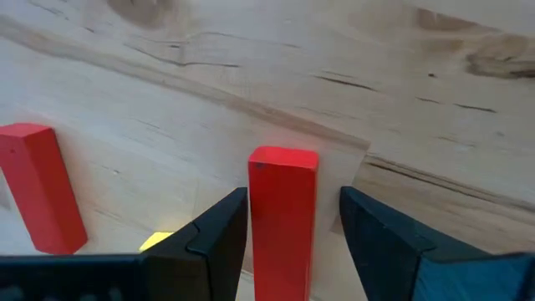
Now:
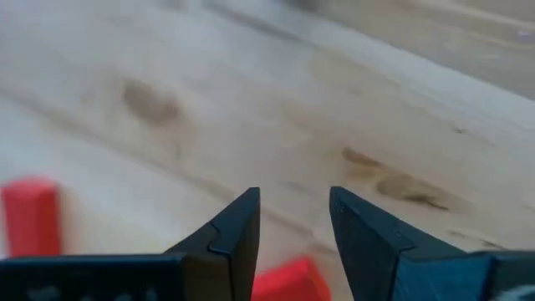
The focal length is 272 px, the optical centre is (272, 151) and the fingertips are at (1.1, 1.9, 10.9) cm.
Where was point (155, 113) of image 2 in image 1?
[144, 10]
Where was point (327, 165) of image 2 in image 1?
[387, 43]
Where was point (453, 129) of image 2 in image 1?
out of view
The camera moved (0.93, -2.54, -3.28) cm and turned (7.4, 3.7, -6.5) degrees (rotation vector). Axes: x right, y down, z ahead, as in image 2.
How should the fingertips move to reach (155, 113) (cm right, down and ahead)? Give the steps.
Match in image 1: (144, 10)
Lens distortion: small
Without the rotation = (144, 10) rotated by (-7.4, -3.7, 6.5) degrees = (145, 35)
Shift in y = 35 − 113 = -78 px
Pixels from centre = 35 − 151 = -116 px
Depth = (focal length × move down − pixels from centre × move ahead) ÷ shift = (272 × (-2.54) − (-116) × (-3.28)) ÷ (-78) = (-690.88 − 380.48) ÷ (-78) = -1071.36 ÷ (-78) = 13.7 cm
Right of the camera = (x − centre x) × depth ÷ focal length = (155 − 272) × 13.7 ÷ 272 = -5.9 cm
Down from the camera = (y − centre y) × depth ÷ focal length = (113 − 151) × 13.7 ÷ 272 = -1.9 cm
Offset = (right, down, depth) − fingertips = (-5.9, -1.9, 13.7) − (1.1, 1.9, 10.9) = (-7.0, -3.8, 2.8) cm
Between the fingers? no
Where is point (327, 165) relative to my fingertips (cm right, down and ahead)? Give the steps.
Match in image 1: (387, 43)
Lens distortion: small
Without the rotation = (387, 43) rotated by (-7.4, -3.7, 6.5) degrees = (372, 96)
Shift in y = 96 − 165 = -69 px
Pixels from centre = 96 − 151 = -55 px
Depth = (focal length × move down − pixels from centre × move ahead) ÷ shift = (272 × (-2.54) − (-55) × (-3.28)) ÷ (-69) = (-690.88 − 180.4) ÷ (-69) = -871.28 ÷ (-69) = 12.6 cm
Right of the camera = (x − centre x) × depth ÷ focal length = (327 − 272) × 12.6 ÷ 272 = 2.5 cm
Down from the camera = (y − centre y) × depth ÷ focal length = (165 − 151) × 12.6 ÷ 272 = 0.6 cm
Offset = (right, down, depth) − fingertips = (2.5, 0.6, 12.6) − (1.1, 1.9, 10.9) = (1.4, -1.3, 1.7) cm
Between the fingers? no
